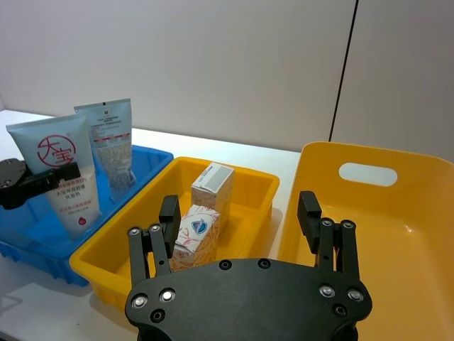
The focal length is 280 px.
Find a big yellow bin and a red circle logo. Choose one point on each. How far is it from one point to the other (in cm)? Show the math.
Big yellow bin: at (101, 259), depth ≈ 33.1 cm
Red circle logo: at (55, 148), depth ≈ 30.5 cm
Difference in the image plane ≈ 13.6 cm
Depth difference = 33.1 − 30.5 = 2.6 cm
Total distance = √(difference in the image plane² + depth difference²) = √(13.6² + 2.6²) = 13.8 cm
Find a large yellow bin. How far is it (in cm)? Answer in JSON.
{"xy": [404, 219], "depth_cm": 42.8}
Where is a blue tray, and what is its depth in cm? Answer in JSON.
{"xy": [40, 248], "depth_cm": 31.5}
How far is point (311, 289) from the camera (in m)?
0.107
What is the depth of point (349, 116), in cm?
54.8
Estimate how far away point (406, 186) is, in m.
0.411
